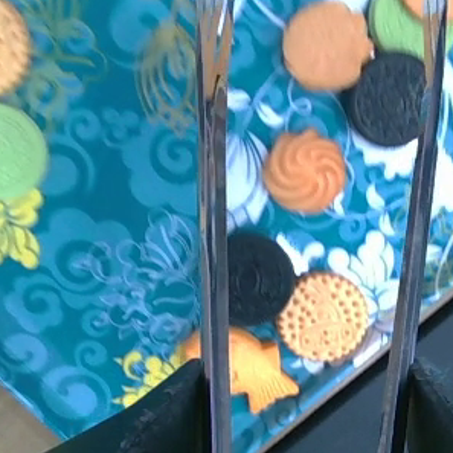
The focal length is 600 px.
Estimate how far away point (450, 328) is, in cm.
34.1
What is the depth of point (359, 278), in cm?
32.3
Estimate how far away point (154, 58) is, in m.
0.283
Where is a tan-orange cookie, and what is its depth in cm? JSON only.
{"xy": [327, 46], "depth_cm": 27.8}
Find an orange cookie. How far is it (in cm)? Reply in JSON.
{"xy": [324, 324], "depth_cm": 31.3}
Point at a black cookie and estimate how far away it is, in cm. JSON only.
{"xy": [263, 272], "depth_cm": 29.4}
